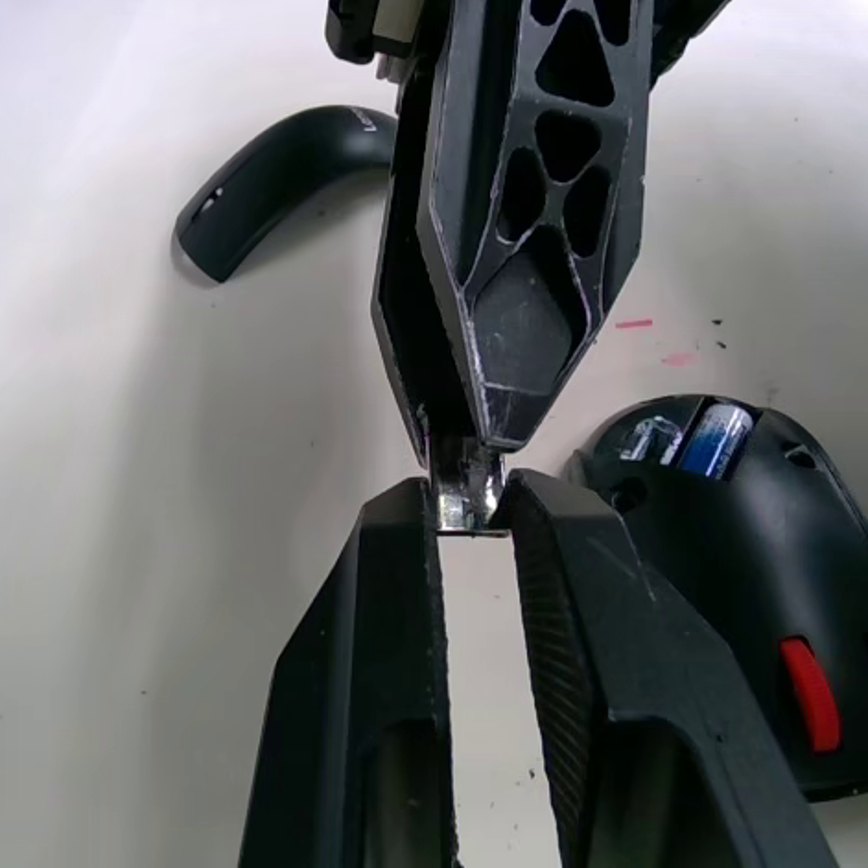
Need depth of the mouse cover from the camera. Answer in a sentence.

Measured from the camera, the mouse cover is 29.5 cm away.

